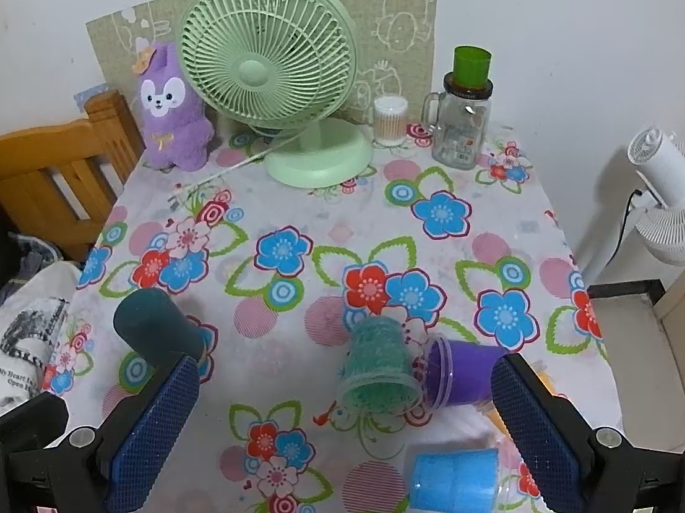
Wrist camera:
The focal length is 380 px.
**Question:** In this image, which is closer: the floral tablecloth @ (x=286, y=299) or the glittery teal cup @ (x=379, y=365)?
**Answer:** glittery teal cup

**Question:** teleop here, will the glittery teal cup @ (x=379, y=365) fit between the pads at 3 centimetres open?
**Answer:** No.

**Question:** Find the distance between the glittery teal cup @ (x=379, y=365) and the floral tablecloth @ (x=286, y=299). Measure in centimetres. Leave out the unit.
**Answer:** 16.5

